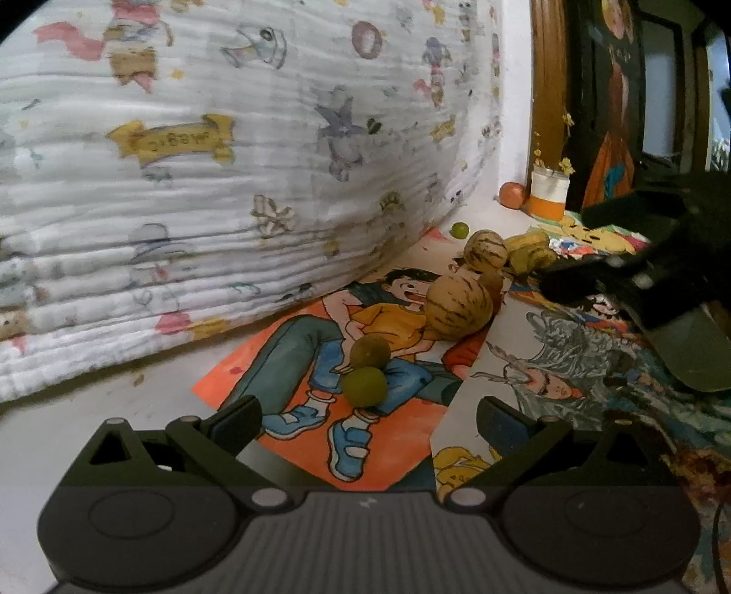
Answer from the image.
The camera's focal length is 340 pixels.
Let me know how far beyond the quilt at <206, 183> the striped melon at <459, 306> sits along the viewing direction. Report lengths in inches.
3.1 inches.
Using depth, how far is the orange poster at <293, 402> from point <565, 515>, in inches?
7.2 inches.
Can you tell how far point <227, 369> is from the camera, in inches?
8.7 inches.
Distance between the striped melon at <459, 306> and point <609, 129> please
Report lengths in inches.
44.7 inches.
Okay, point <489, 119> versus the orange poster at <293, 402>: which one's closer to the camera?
The orange poster at <293, 402>.
